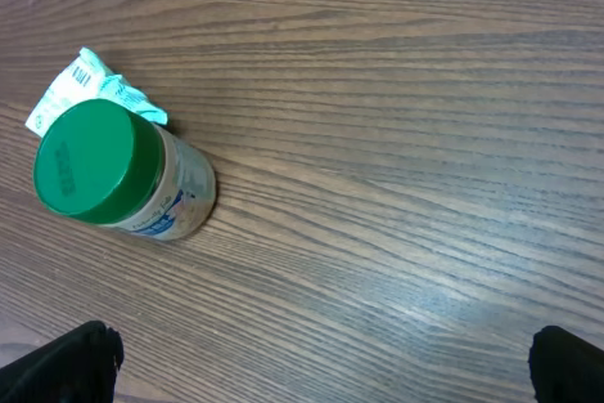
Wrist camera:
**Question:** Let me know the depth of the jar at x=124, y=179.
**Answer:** 21.0 cm

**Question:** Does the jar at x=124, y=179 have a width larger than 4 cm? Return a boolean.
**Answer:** true

